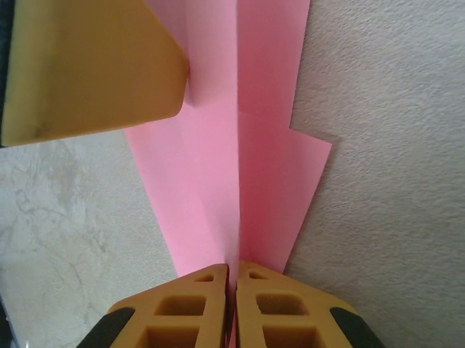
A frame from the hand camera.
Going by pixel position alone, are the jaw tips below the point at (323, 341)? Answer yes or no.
No.
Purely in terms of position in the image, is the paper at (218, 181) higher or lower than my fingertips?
Higher.
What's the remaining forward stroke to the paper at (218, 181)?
About 1.8cm.
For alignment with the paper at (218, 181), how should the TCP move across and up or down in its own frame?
0.5cm left, 2.5cm up.
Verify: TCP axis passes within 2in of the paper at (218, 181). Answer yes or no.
Yes.
